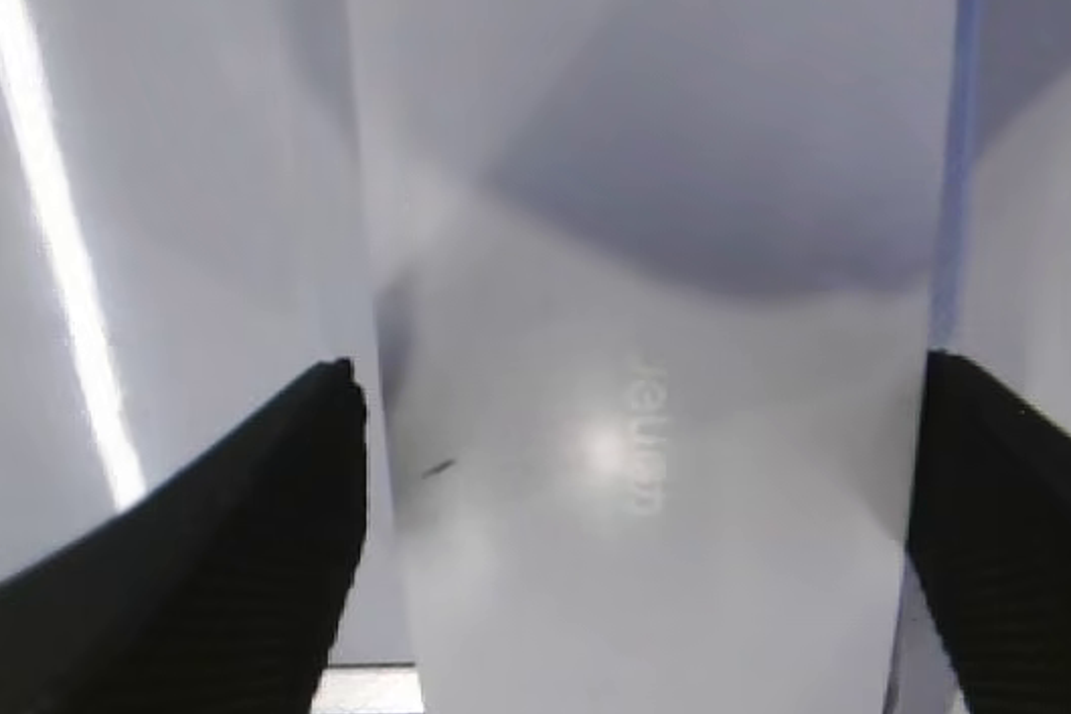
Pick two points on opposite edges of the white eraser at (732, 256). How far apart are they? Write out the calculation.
Actual size ≈ 6.0 cm
Edge pixels: (371, 256), (932, 256)
Size in the image = 932 - 371 = 561 px
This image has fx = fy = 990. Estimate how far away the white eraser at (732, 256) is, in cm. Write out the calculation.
Depth = focal length * actual size / size in the image = 990 * 6.0 / 561 = 10.6 cm
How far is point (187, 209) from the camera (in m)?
0.144
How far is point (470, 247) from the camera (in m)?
0.106
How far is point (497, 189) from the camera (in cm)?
10.4
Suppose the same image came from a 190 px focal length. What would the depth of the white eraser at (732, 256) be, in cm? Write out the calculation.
Depth = focal length * actual size / size in the image = 190 * 6.0 / 561 = 2.0 cm
